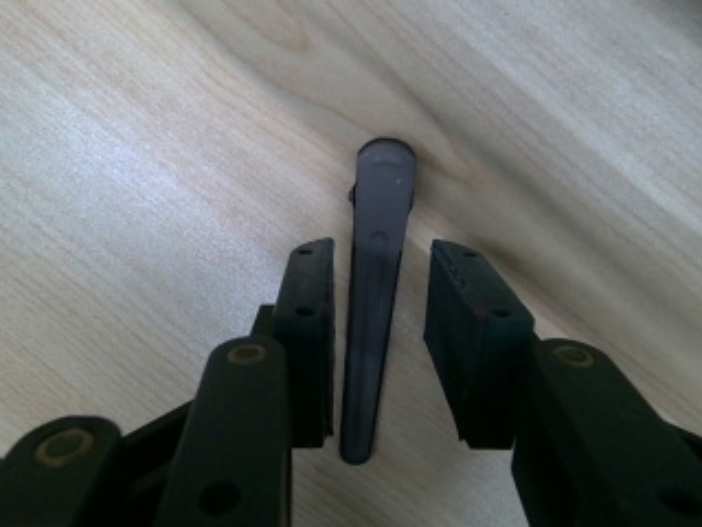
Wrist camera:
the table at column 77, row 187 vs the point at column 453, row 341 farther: the table at column 77, row 187
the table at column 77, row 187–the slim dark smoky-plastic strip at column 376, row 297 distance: 79 millimeters
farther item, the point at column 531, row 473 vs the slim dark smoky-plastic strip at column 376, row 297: the slim dark smoky-plastic strip at column 376, row 297
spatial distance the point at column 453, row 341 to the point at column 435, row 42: 67 millimeters
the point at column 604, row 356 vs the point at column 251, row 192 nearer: the point at column 604, row 356
